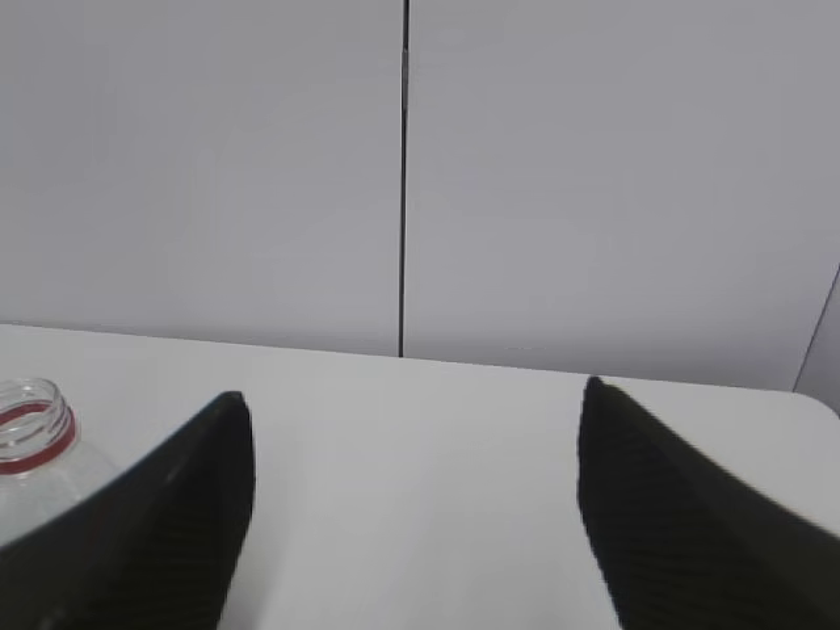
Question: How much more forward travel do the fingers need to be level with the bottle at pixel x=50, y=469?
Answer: approx. 0.074 m

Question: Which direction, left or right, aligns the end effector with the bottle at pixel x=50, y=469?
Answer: left

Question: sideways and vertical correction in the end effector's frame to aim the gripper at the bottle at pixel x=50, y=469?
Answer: left: 0.120 m, then down: 0.069 m

